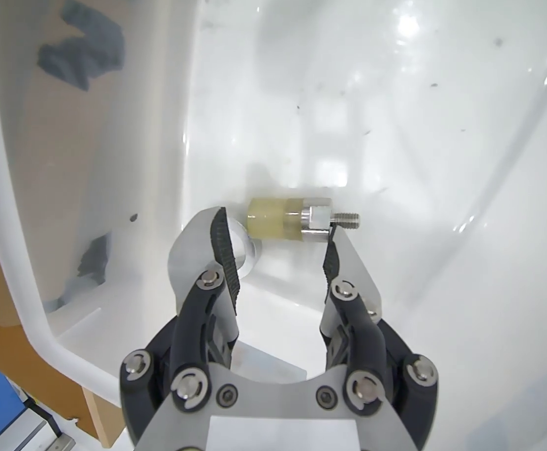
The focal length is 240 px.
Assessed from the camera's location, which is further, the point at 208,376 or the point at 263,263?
the point at 263,263

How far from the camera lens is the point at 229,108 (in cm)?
13.4

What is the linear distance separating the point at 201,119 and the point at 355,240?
0.117 m

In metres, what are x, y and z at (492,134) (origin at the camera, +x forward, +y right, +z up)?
(0.107, 0.104, 0.044)

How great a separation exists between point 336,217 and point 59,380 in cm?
40.8

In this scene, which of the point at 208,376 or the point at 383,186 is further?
the point at 383,186

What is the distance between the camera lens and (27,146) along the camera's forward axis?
0.078 m

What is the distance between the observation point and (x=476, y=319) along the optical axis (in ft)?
0.460

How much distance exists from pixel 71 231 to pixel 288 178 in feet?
0.368

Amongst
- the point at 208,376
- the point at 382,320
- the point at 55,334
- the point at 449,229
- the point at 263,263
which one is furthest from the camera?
the point at 263,263

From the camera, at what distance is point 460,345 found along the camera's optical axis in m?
0.149

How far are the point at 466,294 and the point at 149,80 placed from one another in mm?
214

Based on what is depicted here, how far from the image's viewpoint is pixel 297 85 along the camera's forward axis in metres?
0.121

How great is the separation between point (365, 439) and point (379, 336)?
2.9 cm

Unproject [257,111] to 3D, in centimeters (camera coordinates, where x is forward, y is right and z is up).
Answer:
(13.1, -0.9, 6.3)

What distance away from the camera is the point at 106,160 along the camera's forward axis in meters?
0.111

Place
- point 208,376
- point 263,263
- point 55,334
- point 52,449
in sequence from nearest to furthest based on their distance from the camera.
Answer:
1. point 208,376
2. point 55,334
3. point 263,263
4. point 52,449

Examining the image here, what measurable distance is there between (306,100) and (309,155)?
0.091 ft

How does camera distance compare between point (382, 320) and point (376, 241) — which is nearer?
point (382, 320)

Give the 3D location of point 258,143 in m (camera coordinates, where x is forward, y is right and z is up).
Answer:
(0.137, -0.008, 0.047)

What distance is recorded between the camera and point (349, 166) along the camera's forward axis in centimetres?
12.9

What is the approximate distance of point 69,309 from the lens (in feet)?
0.375

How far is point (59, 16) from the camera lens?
7.2 centimetres
